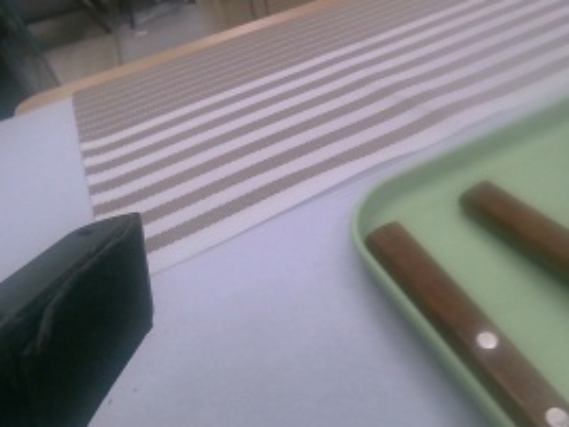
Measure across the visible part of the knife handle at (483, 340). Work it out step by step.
Actual size: about 1.4 cm
Edges: (462, 360), (495, 330)
Size in the image = sqrt((495 - 462)^2 + (360 - 330)^2) = 45 px
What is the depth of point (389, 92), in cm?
29.0
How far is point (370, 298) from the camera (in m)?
0.176
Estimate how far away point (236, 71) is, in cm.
35.4
